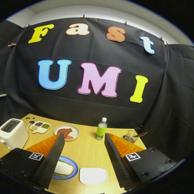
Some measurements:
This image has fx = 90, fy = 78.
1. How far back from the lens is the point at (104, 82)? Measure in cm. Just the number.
75
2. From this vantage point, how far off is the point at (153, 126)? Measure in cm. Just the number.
83
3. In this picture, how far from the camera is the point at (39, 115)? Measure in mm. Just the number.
801
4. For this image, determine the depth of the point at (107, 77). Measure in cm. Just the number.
74
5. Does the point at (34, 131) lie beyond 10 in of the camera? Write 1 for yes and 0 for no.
1
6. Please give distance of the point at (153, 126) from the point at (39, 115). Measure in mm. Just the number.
1305
